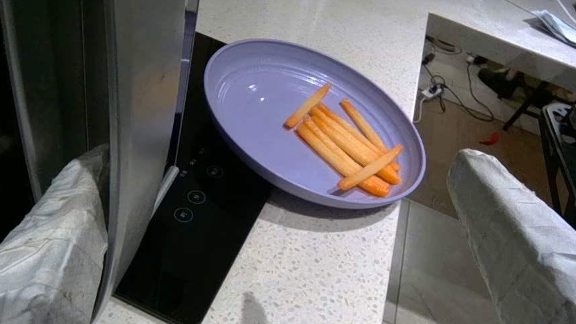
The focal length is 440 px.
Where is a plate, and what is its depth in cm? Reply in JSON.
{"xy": [263, 75], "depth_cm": 40.2}
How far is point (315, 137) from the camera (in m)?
0.36
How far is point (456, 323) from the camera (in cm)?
129.1
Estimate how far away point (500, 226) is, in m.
0.09
